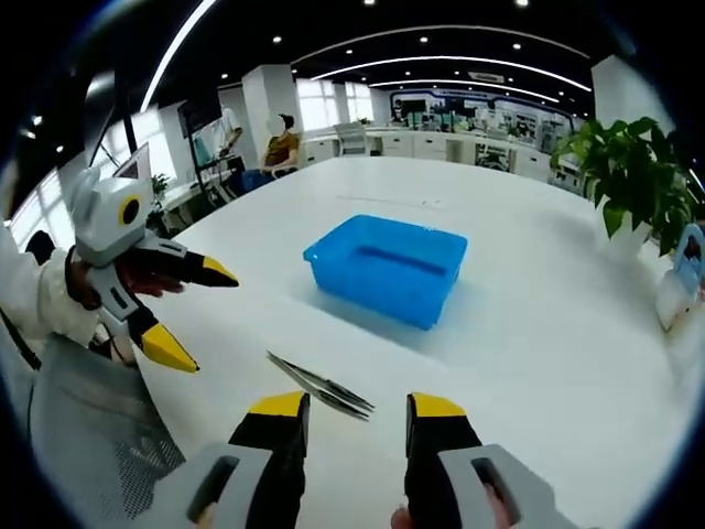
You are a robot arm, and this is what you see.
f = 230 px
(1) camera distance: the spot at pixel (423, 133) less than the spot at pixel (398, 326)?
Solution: no
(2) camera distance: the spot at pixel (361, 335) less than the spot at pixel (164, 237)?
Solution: yes
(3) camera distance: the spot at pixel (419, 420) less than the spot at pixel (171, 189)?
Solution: yes
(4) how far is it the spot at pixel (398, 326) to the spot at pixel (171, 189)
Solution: 177.1 in
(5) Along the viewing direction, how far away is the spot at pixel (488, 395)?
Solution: 6.4 in
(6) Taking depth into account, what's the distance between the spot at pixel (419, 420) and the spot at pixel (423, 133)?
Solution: 102.2 in
